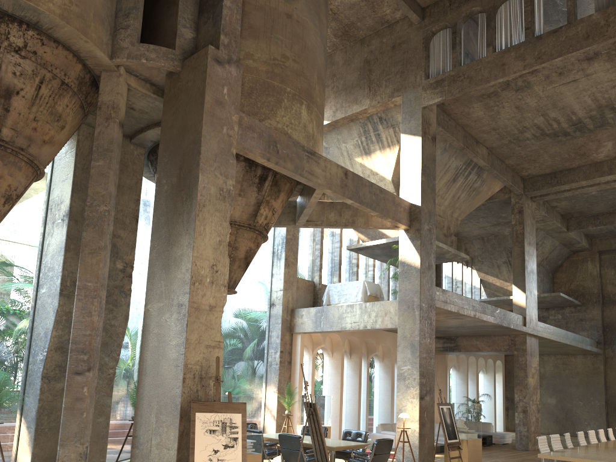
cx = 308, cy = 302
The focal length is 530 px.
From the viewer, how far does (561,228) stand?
2234 cm

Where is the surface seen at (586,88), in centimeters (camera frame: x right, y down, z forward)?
(688, -530, 1308)

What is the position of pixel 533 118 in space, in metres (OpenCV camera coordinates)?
(6.24, -5.09, 14.60)

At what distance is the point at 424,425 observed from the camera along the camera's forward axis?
12.2m

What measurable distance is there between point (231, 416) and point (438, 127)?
424 inches

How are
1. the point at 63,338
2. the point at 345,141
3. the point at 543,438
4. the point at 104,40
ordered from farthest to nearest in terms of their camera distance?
the point at 345,141 > the point at 543,438 > the point at 63,338 > the point at 104,40

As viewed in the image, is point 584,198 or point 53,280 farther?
point 584,198

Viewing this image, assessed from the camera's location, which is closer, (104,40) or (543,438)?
(104,40)

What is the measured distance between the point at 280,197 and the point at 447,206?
8.63m

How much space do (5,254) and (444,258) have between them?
42.9 m

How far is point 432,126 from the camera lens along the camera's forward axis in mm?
13563

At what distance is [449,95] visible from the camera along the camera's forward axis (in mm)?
12732

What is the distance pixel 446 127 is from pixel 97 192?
10186mm

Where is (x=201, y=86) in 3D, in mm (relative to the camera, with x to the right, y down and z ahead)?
(-1505, -3046, 7450)

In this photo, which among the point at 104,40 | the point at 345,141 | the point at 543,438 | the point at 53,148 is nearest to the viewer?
the point at 104,40

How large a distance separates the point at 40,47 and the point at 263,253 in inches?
2177

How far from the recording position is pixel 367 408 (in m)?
18.4

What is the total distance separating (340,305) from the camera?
14.6 meters

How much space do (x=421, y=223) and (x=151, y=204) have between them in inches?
1575

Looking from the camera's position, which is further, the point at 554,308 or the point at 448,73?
the point at 554,308

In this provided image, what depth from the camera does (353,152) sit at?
1572 cm

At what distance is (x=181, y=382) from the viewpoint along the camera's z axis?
22.1 ft

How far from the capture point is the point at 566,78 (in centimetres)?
1272
